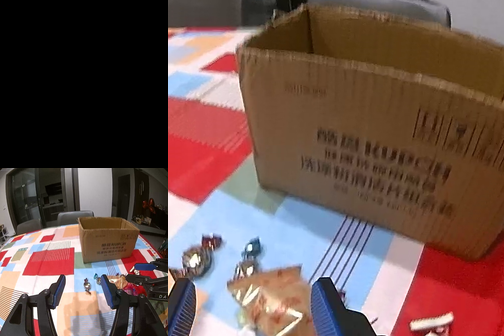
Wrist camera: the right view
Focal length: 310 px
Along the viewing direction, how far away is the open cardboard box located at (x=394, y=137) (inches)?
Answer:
8.3 in.
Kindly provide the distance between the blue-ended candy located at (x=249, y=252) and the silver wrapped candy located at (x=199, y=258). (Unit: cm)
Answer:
4.3 cm.
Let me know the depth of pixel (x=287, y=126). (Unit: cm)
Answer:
24.2 cm.
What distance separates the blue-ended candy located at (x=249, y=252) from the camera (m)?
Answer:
0.248 m.
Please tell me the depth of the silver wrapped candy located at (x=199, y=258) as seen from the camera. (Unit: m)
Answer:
0.233 m.
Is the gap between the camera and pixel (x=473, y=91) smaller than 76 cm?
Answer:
Yes.
